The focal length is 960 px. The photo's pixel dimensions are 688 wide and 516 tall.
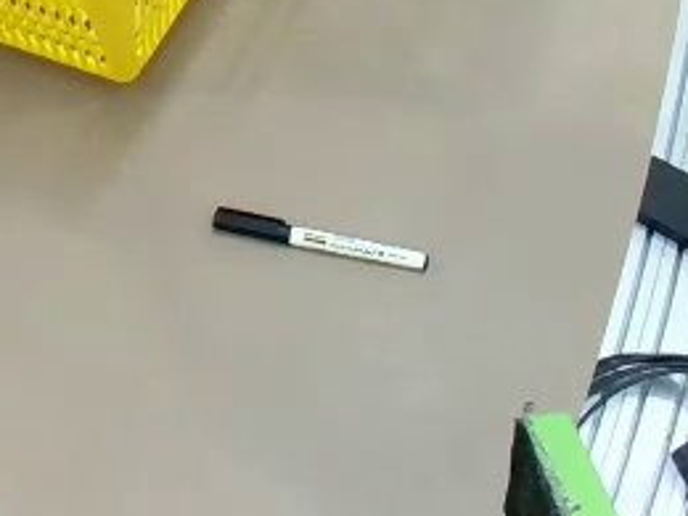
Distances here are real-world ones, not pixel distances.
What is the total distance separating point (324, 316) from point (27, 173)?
0.223 m

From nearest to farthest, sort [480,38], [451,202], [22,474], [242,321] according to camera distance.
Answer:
[22,474] < [242,321] < [451,202] < [480,38]

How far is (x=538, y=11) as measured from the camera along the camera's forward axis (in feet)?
2.309

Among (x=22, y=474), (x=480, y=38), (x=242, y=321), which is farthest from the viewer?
(x=480, y=38)

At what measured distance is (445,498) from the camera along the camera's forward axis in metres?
0.533

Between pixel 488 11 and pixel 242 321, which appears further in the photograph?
pixel 488 11

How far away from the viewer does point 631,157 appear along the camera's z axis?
646 millimetres

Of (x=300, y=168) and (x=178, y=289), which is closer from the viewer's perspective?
(x=178, y=289)

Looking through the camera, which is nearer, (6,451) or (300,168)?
(6,451)

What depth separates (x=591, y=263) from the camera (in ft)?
1.989

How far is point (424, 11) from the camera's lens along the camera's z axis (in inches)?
27.48

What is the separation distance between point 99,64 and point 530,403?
0.359 m

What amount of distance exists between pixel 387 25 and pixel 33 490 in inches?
16.04

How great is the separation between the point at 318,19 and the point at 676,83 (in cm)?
37.8

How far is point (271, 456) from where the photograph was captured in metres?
0.540

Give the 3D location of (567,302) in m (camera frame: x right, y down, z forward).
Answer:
(0.141, 0.030, 0.593)

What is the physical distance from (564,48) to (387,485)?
347mm

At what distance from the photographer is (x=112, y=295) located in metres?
0.581

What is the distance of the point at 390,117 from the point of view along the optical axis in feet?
2.137

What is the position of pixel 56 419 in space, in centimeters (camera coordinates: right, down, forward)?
(-16.6, 9.7, 54.2)

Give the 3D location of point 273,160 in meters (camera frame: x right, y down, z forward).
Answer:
(-0.046, -0.065, 0.631)

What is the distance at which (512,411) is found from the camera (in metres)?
0.559

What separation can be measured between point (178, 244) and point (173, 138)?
8.2 centimetres
